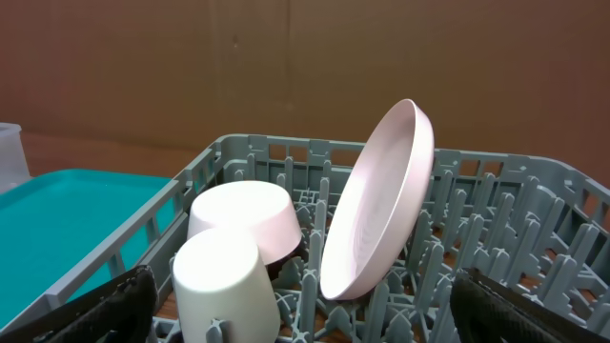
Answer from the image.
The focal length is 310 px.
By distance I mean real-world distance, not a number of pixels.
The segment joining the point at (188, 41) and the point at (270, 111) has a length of 203 mm.
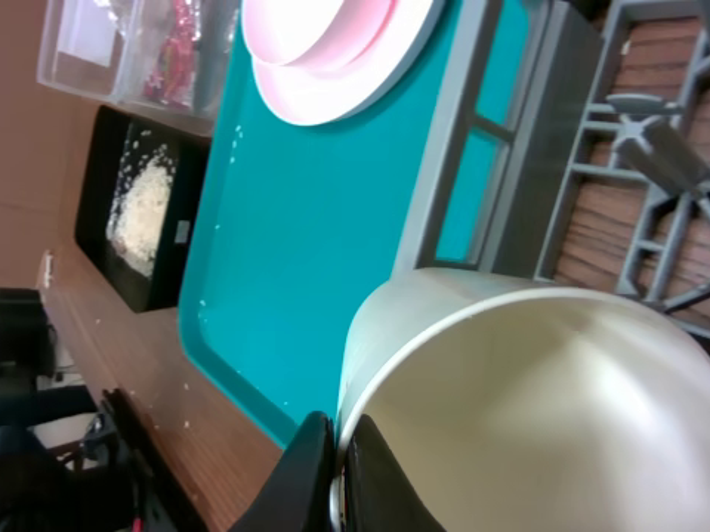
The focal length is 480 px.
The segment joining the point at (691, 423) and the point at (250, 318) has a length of 339 mm.
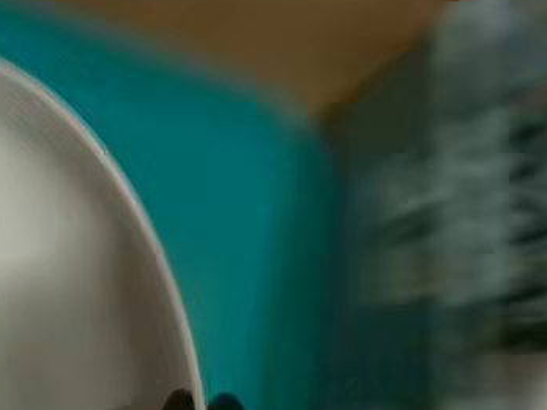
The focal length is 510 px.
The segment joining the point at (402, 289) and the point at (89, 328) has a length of 125 mm.
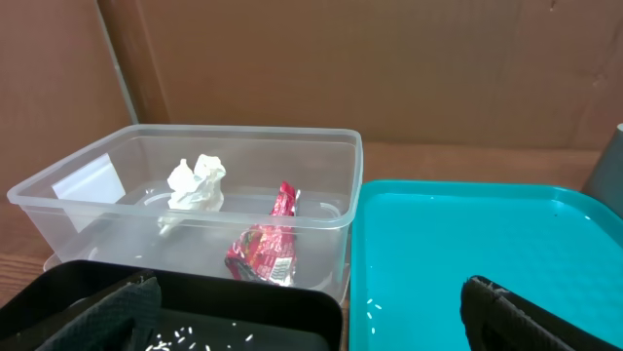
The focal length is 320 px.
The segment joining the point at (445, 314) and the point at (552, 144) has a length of 454 mm.
